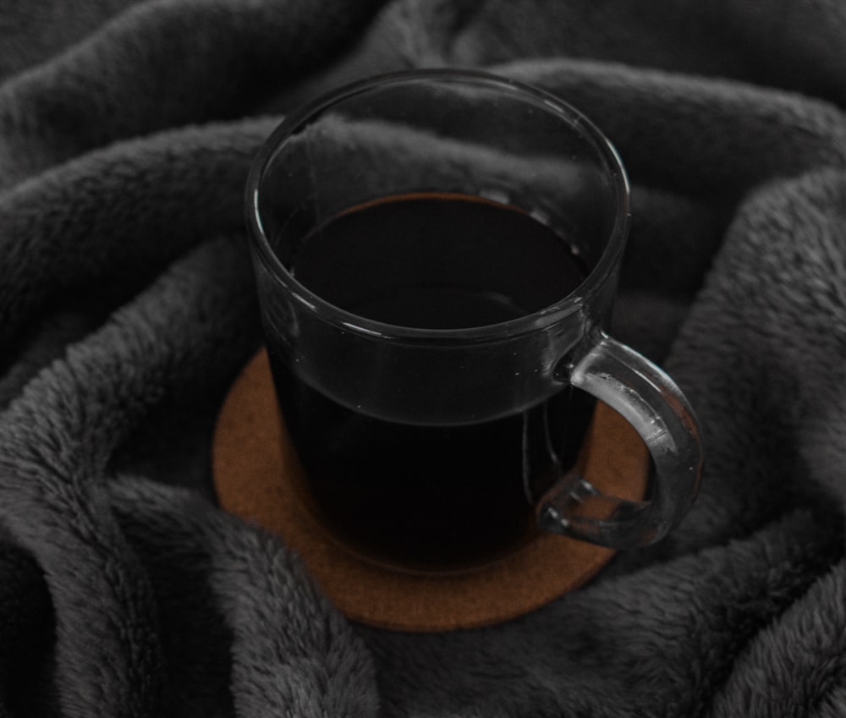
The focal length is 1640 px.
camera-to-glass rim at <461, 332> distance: 12.7 in
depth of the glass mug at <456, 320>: 14.4 in
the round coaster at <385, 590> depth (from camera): 15.2 in
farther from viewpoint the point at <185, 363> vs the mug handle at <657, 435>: the point at <185, 363>
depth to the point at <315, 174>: 15.4 in
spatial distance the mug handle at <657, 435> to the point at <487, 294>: 2.3 in
